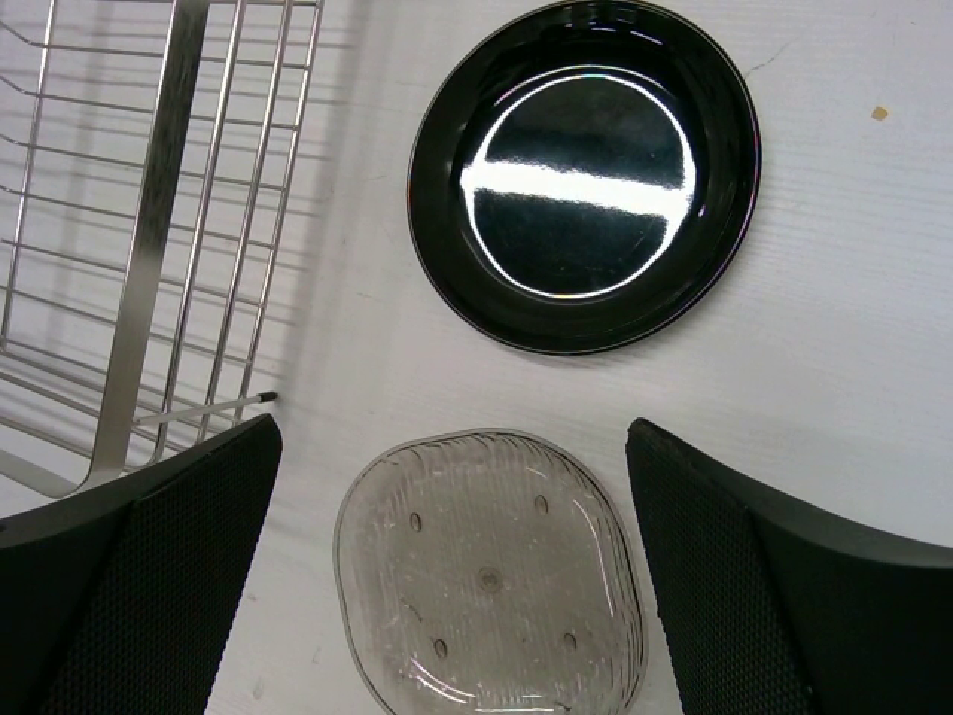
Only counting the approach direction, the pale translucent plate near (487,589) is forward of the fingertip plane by 0.012 m.
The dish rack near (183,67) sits 0.166 m from the gripper's fingertips.
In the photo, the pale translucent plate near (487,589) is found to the right of the gripper.
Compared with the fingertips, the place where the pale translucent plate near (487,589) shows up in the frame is lower.
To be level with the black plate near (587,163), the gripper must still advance 0.146 m.
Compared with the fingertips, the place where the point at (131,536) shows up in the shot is lower.
